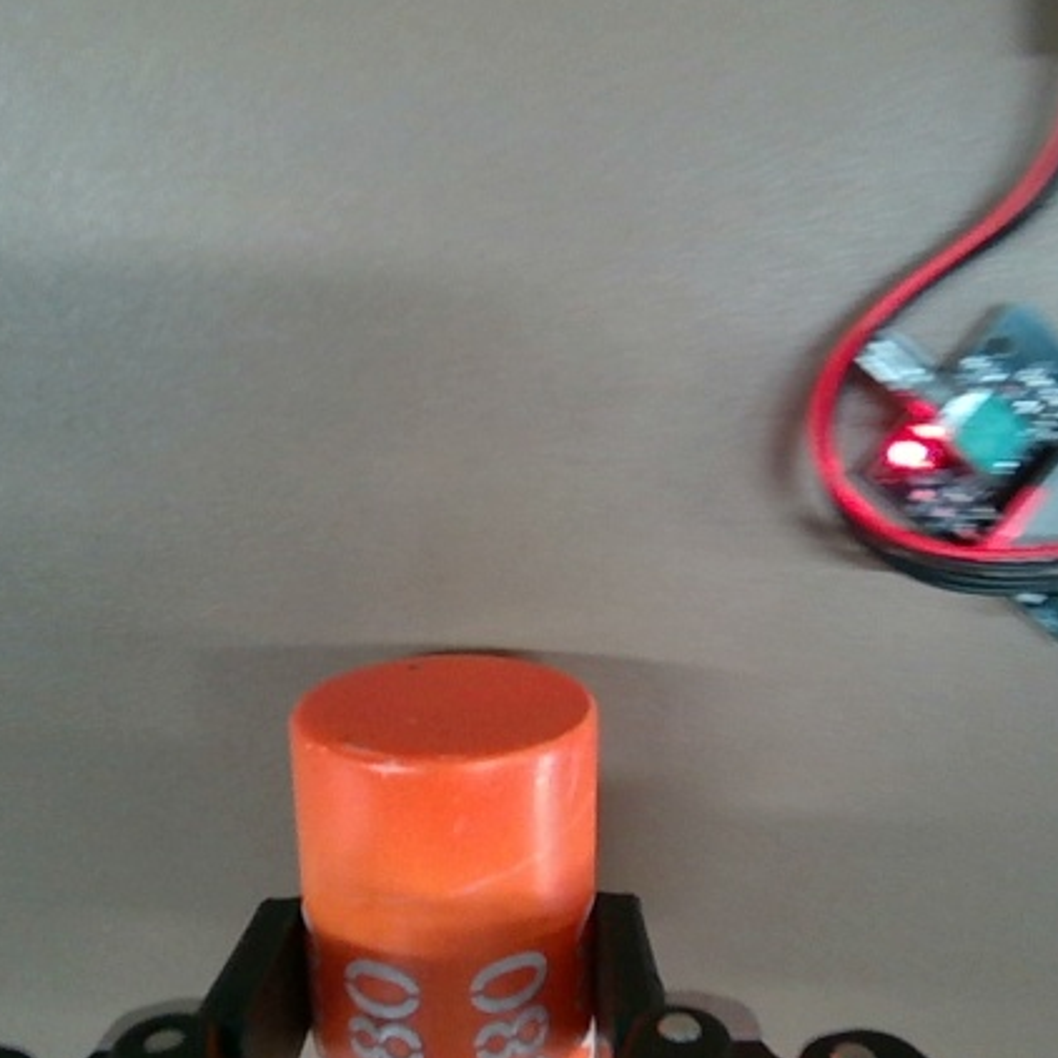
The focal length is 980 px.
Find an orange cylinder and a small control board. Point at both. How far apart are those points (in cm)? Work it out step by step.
Orange cylinder: pixel (445, 770), depth ≈ 12.5 cm
Small control board: pixel (1019, 447), depth ≈ 15.1 cm
Offset in the image plane ≈ 9.9 cm
Depth offset = 15.1 - 12.5 = 2.6 cm
Distance = √(offset in the image plane² + depth offset²) = √(9.9² + 2.6²) = 10.2 cm
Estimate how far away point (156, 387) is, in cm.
16.1
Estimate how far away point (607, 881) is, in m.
0.18
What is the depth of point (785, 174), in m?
0.15
